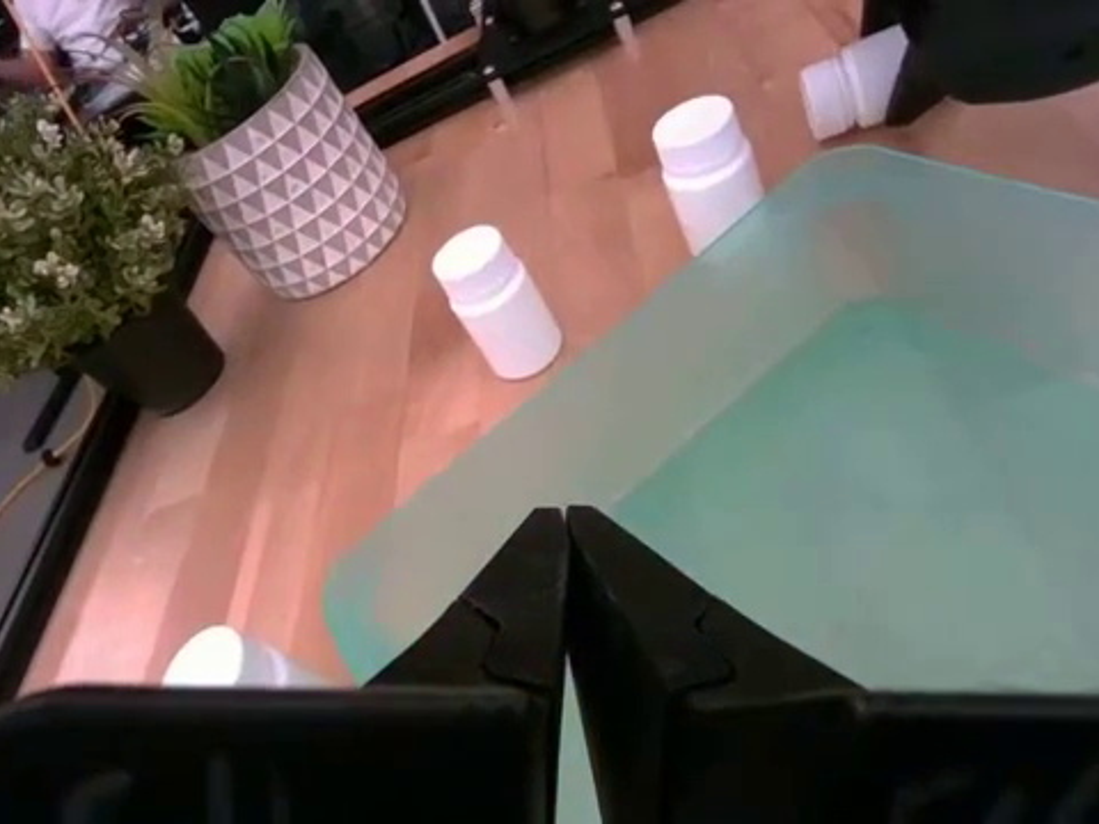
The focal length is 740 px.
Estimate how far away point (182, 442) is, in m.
0.486
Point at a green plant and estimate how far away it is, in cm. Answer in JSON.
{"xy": [19, 218], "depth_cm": 37.1}
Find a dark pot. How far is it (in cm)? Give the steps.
Pixel: (156, 362)
Edges: (117, 392), (203, 327)
Span in the image = √((203 - 117)² + (392 - 327)²) = 108 px
Physical span ≈ 7.0 cm
Distance = focal length · physical span / span in the image = 740 · 7.0 / 108 = 48.0 cm
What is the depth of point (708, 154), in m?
0.312
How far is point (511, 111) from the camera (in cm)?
57.1
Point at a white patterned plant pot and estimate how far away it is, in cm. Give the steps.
Pixel: (294, 184)
Edges: (245, 124), (375, 257)
Span in the image = √((375 - 245)² + (257 - 124)²) = 186 px
Physical span ≈ 11.7 cm
Distance = focal length · physical span / span in the image = 740 · 11.7 / 186 = 46.5 cm
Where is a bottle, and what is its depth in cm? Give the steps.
Pixel: (706, 159)
Edges: (667, 186), (751, 155)
Span in the image = √((751 - 667)² + (186 - 155)²) = 90 px
Physical span ≈ 3.7 cm
Distance = focal length · physical span / span in the image = 740 · 3.7 / 90 = 30.4 cm
